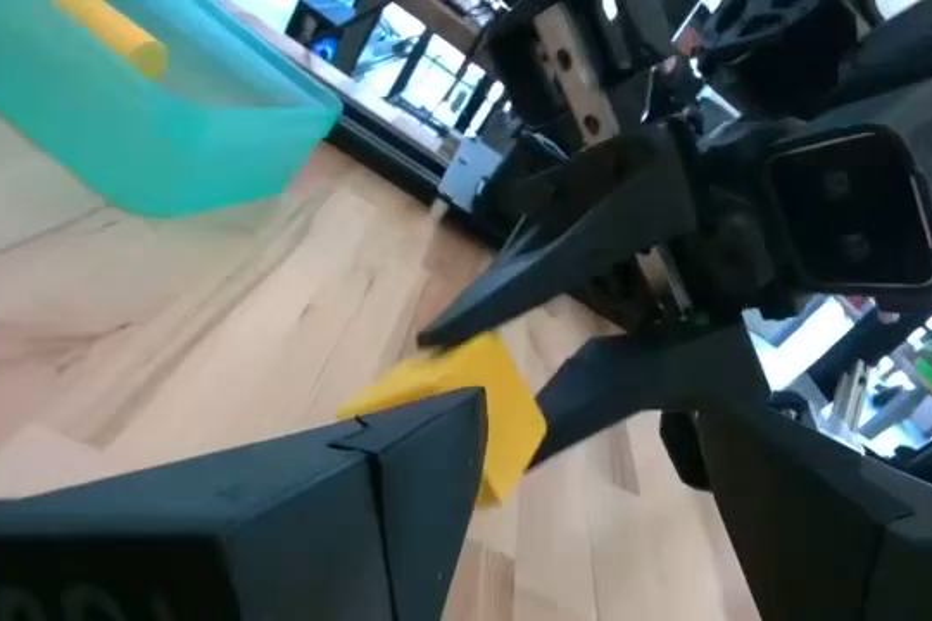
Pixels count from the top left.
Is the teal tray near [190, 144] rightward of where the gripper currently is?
No.
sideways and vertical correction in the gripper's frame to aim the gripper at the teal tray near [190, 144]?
0.161 metres left / 0.044 metres up.
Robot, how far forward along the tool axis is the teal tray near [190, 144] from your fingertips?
About 0.155 metres.
